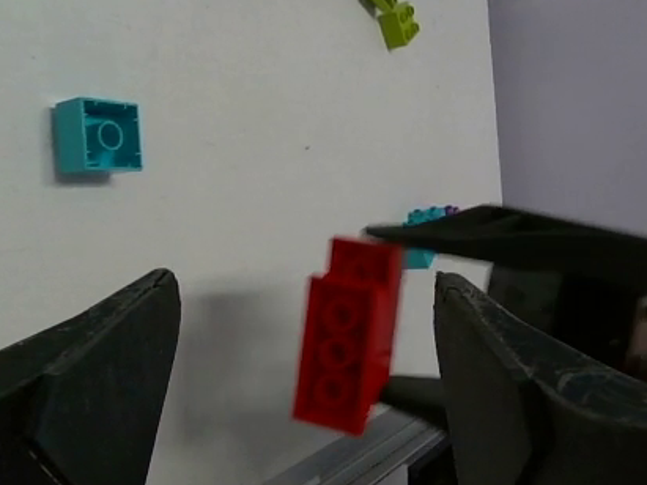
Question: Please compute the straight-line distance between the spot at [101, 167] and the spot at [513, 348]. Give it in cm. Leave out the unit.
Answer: 22.2

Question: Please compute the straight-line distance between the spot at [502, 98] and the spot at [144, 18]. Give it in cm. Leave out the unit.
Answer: 65.0

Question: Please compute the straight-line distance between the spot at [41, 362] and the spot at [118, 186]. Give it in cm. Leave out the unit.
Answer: 23.0

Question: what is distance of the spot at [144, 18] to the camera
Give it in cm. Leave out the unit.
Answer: 32.1

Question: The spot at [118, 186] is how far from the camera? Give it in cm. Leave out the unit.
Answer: 30.6

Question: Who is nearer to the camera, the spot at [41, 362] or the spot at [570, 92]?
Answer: spot at [41, 362]

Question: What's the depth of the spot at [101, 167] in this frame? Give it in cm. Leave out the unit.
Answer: 27.0

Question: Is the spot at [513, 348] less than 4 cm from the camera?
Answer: Nope.

